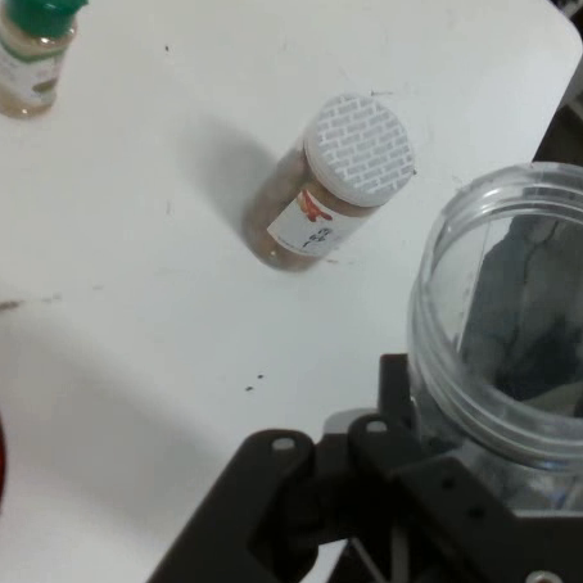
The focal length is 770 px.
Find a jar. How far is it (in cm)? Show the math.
Pixel: (351, 161)
Edge pixels: (291, 151), (362, 221)
Apparent size = √((362 − 291)² + (221 − 151)²) = 100 px
Real size ≈ 5.7 cm
Distance from the camera = focal length × real size / apparent size = 770 × 5.7 / 100 = 43.9 cm
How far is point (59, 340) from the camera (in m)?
0.43
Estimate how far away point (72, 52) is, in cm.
49.5
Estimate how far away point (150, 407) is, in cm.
44.4
